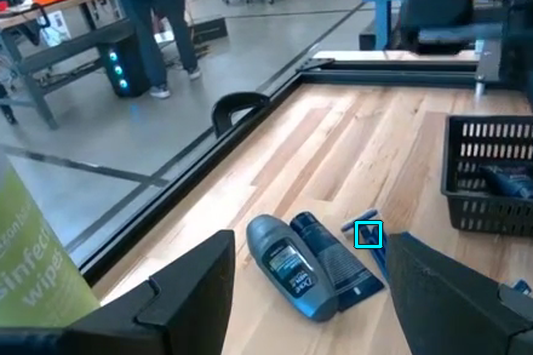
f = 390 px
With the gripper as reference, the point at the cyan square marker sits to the right.
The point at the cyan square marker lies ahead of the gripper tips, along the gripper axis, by 24.5 centimeters.
